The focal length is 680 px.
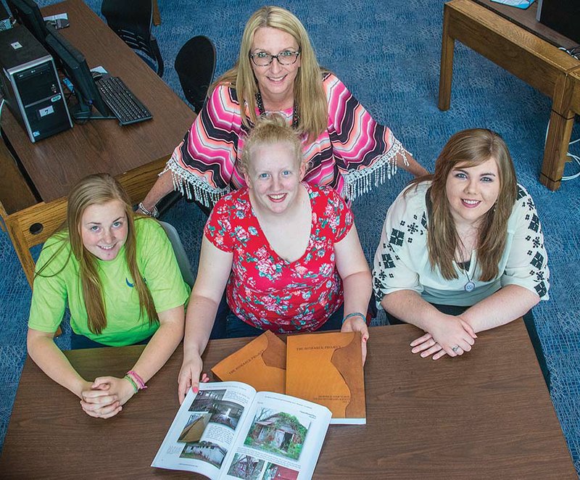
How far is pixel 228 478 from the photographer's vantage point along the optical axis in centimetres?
152

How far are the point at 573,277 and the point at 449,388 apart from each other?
148 cm

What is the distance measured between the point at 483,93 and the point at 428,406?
8.99 ft

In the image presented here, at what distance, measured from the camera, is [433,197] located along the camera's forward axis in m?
1.98

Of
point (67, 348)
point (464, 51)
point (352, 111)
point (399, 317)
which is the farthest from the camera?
point (464, 51)

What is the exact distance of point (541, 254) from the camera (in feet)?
6.42

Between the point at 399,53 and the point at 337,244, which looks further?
the point at 399,53

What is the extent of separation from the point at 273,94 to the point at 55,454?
131cm

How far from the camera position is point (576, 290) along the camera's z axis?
2.85 meters

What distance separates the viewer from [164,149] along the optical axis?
8.90 ft

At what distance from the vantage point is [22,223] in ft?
8.34

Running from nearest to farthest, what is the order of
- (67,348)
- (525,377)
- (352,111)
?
(525,377)
(352,111)
(67,348)

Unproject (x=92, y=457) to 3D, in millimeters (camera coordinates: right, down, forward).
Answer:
(-481, 528, 1643)

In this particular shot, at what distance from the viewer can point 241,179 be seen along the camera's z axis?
8.20ft

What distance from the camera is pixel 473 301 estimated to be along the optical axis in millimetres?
2174

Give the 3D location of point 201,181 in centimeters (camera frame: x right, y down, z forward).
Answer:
(-33, -22, 250)

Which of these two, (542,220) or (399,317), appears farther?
(542,220)

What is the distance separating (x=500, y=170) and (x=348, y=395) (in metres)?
0.75

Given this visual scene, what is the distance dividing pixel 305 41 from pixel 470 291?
97cm

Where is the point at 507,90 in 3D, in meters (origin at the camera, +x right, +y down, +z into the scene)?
(1.27, -0.87, 3.95)

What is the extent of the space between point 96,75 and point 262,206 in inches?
61.8

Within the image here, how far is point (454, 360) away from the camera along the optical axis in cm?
175
